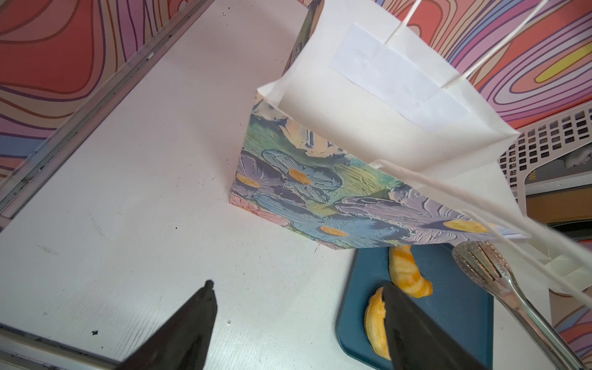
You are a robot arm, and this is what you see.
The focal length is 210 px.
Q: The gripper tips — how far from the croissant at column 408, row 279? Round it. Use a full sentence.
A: Measured from the fingertips, the croissant at column 408, row 279 is 37 cm away.
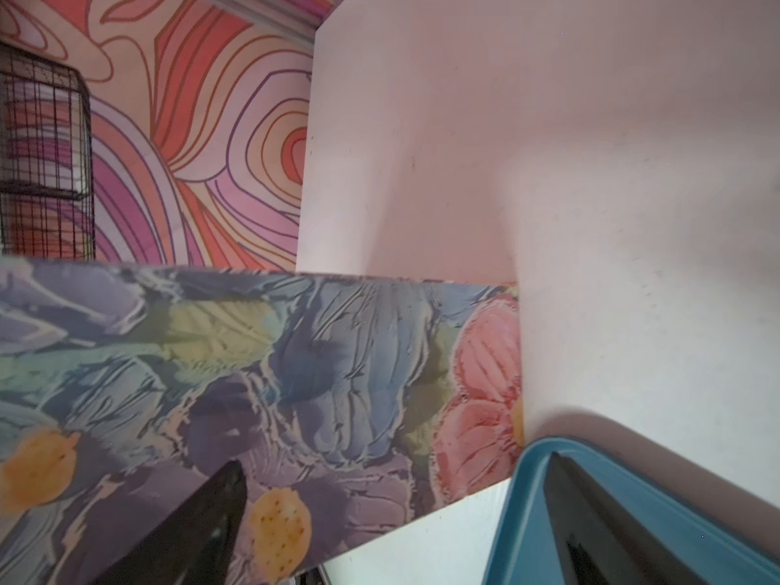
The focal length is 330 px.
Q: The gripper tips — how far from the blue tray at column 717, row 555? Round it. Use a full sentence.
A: Measured from the fingertips, the blue tray at column 717, row 555 is 14 cm away.
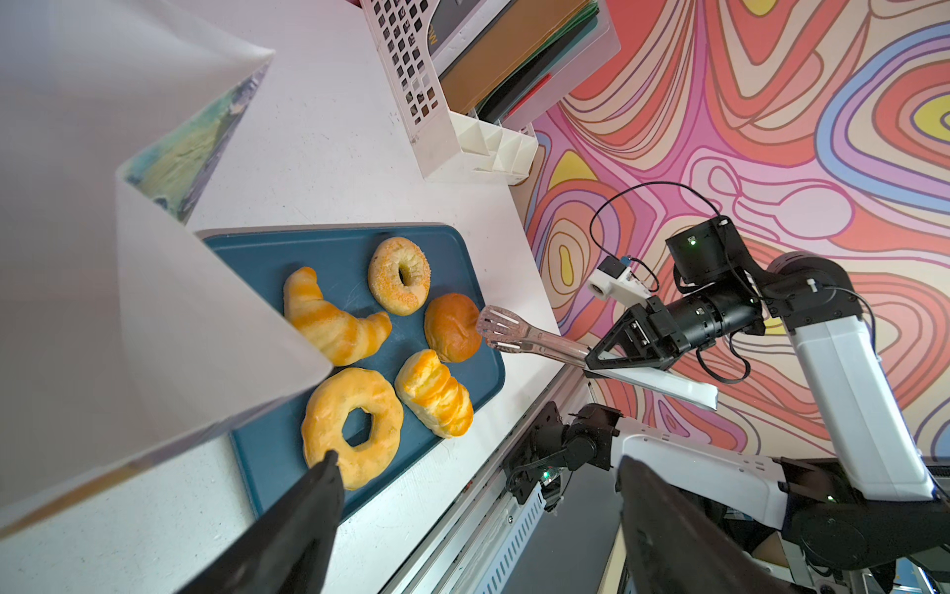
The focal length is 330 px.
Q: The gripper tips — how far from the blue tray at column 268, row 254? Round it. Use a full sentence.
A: Measured from the fingertips, the blue tray at column 268, row 254 is 32 cm away.
